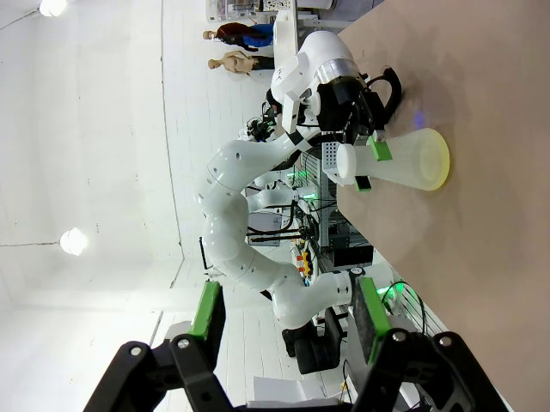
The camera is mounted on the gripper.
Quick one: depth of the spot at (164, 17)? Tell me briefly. Roughly 3.80 m.
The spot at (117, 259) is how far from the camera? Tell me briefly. 4.85 m.
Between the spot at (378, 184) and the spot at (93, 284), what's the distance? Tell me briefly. approx 5.05 m
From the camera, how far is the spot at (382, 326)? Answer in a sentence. It's about 0.10 m away.
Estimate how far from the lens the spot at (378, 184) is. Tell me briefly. About 0.72 m from the camera.
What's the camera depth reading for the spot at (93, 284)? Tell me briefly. About 4.37 m from the camera.
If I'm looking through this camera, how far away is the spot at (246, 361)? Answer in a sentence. The spot at (246, 361) sits about 3.15 m away.
